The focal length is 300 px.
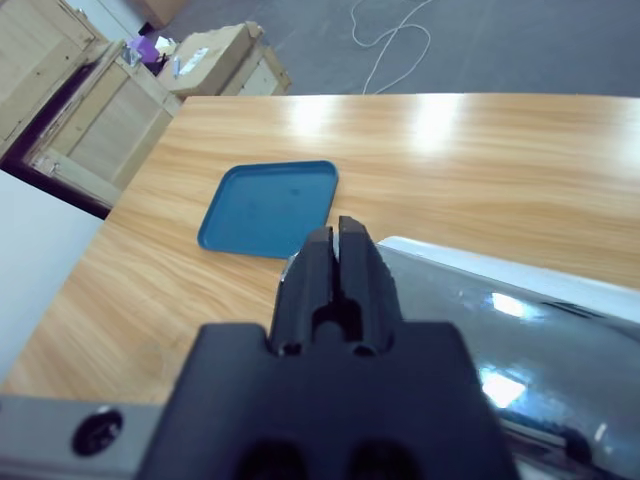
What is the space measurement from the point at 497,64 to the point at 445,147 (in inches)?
54.40

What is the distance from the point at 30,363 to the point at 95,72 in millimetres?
741

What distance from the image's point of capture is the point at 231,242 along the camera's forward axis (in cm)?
49.2

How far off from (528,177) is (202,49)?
1.26 meters

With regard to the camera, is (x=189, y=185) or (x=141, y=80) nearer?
(x=189, y=185)

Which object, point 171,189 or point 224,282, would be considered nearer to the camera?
point 224,282

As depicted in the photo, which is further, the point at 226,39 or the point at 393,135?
the point at 226,39

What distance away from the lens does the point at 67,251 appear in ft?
2.23

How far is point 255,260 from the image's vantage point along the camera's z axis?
45.7 cm

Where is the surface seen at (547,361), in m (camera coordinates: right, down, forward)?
(0.071, 0.035, 0.095)

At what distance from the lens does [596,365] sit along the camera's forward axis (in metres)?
0.09

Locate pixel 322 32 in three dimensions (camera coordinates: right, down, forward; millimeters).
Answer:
(-42, -1568, 2087)

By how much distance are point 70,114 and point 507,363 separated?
3.508 feet

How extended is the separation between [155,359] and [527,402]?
0.51 m

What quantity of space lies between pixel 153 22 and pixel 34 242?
4510 mm

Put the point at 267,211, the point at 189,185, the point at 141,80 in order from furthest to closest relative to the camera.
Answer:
the point at 141,80 → the point at 189,185 → the point at 267,211

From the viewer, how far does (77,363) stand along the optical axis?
52.4cm

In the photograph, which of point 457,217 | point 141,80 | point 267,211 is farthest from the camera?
point 141,80

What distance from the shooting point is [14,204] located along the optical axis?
586 mm

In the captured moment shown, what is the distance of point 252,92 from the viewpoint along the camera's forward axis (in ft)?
3.88

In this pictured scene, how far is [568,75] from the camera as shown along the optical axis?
3.984ft

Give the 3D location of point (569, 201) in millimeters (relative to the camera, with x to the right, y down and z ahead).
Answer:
(260, -57, 318)

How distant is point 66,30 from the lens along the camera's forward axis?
2.314 ft
